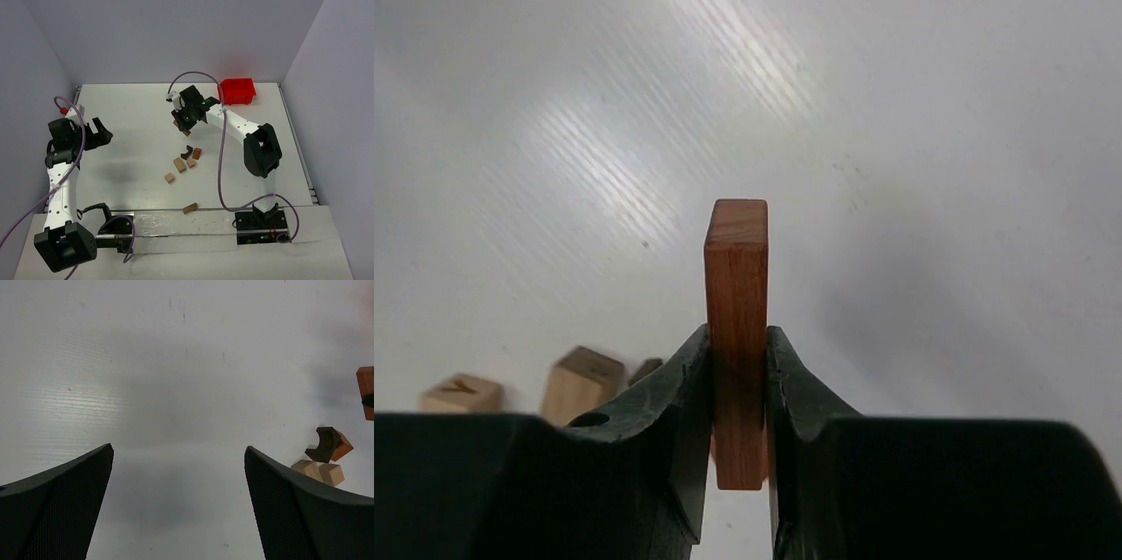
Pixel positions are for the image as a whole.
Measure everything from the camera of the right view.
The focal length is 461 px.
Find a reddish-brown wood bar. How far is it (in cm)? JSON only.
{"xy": [736, 291], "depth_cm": 11.7}
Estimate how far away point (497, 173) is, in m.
0.25
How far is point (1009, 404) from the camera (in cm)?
25.2
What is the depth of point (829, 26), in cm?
21.7
